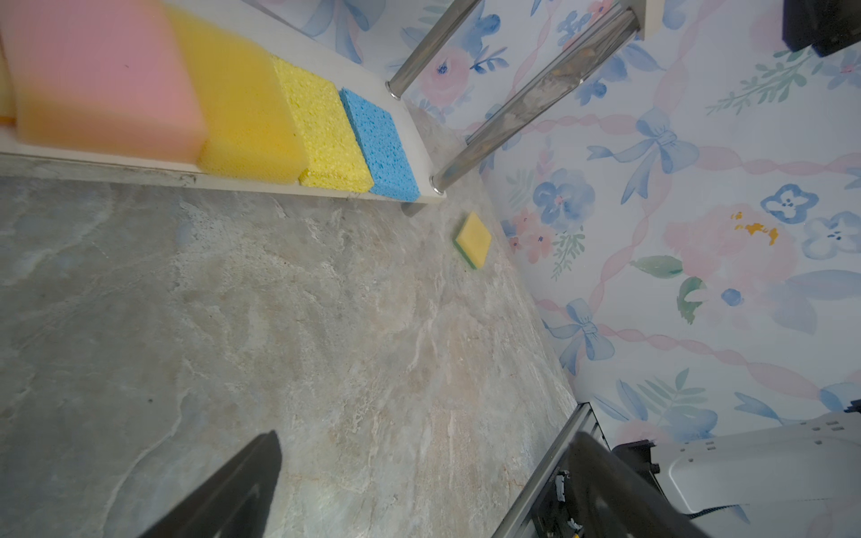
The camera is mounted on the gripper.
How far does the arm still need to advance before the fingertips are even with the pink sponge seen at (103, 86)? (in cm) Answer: 11.7
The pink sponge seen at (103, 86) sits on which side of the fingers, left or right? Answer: left
